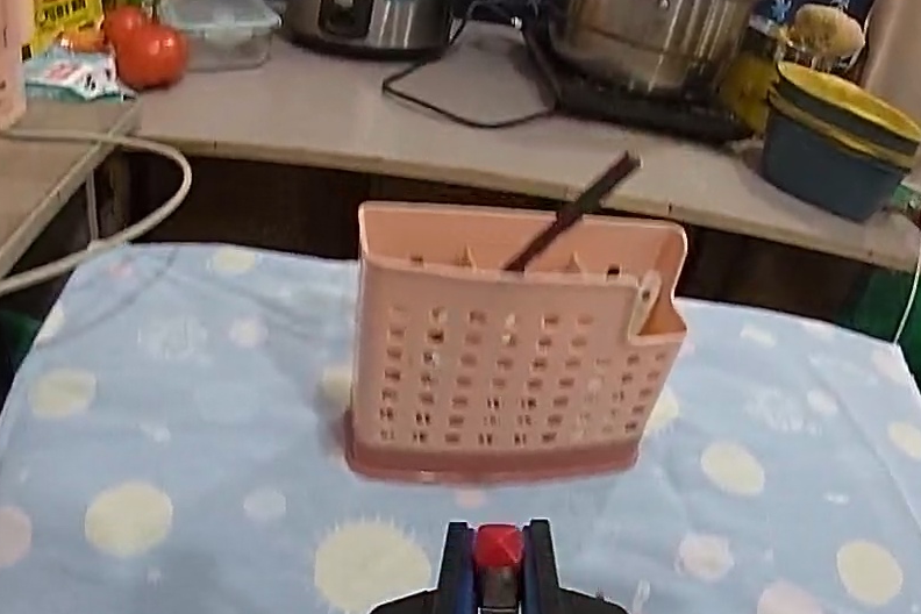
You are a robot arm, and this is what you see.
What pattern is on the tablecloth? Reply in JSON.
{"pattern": "dots"}

Can I get the width of the pink slotted utensil holder located at (x=514, y=358) (millimeters)?
182

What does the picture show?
A pink perforated utensil holder with a dark stick in it stands on a light blue patterned tablecloth, with a kitchen counter holding pots and bowls behind it.

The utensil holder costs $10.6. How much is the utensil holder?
The utensil holder costs $10.6.

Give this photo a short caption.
Pink utensil holder on table

